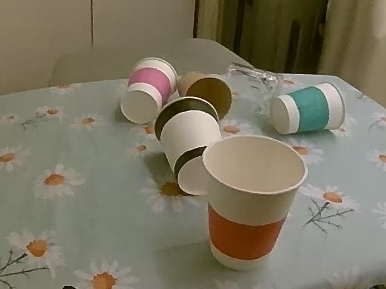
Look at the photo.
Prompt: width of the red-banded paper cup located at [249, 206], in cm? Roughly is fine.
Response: 6 cm

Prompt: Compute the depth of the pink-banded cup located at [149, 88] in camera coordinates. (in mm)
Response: 438 mm

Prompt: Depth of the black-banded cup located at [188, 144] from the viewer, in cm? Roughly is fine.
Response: 33 cm

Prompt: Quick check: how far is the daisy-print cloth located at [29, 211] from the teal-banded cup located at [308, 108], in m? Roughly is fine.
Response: 0.36 m

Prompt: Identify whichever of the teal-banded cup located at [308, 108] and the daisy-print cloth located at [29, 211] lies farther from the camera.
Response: the teal-banded cup

